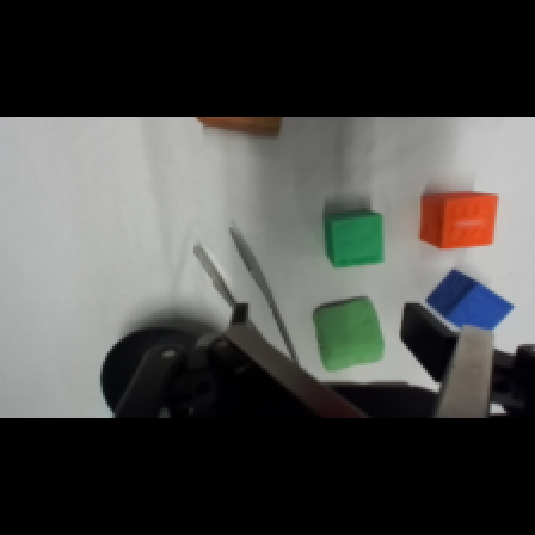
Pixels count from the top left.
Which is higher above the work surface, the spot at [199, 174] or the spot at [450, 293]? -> The spot at [450, 293].
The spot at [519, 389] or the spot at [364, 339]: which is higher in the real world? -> The spot at [519, 389].
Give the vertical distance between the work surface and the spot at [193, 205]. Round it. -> About 0.00 m.
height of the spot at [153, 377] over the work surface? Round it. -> About 0.30 m.
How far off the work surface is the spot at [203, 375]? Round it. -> About 0.29 m.
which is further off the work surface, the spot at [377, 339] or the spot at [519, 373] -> The spot at [519, 373].
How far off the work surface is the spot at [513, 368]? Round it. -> About 0.28 m.
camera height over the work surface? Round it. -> About 0.37 m.
